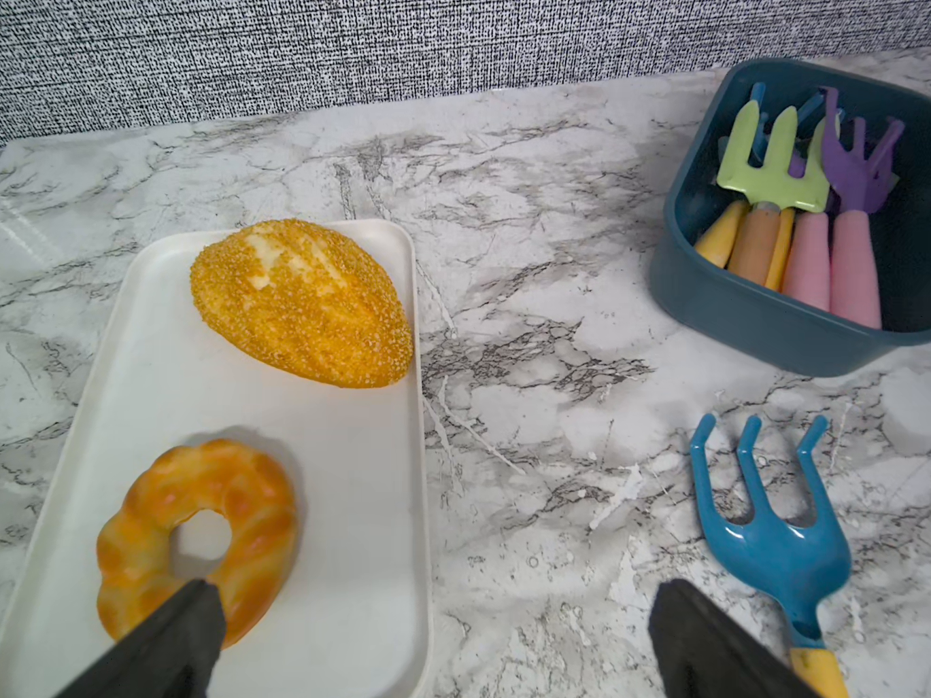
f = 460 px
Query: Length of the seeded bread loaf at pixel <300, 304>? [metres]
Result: 0.157 metres
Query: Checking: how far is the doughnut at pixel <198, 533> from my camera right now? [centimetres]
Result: 25.5 centimetres
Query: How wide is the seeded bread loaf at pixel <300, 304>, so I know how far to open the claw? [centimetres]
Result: 9.0 centimetres
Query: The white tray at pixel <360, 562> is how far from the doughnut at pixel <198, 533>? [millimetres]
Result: 93 millimetres
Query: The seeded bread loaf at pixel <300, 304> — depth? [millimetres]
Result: 271 millimetres
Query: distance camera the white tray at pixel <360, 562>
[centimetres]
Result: 24.8 centimetres
